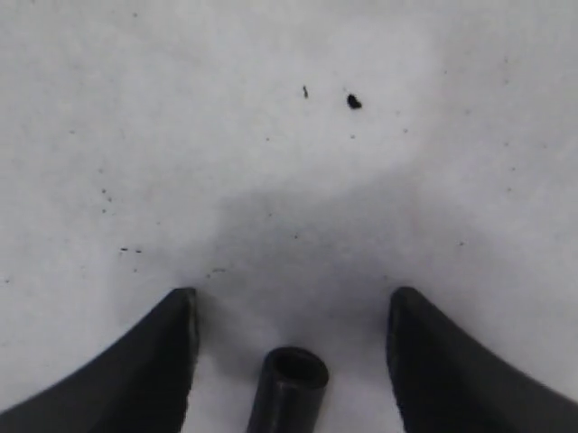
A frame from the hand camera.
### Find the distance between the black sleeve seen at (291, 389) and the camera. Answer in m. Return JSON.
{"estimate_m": 0.107}

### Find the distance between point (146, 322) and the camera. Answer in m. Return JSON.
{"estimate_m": 0.092}

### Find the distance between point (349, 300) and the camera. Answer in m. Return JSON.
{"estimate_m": 0.123}

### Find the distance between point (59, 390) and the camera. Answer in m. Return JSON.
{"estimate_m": 0.067}

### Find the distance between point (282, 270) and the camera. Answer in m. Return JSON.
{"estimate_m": 0.123}

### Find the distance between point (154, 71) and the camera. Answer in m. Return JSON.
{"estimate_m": 0.109}

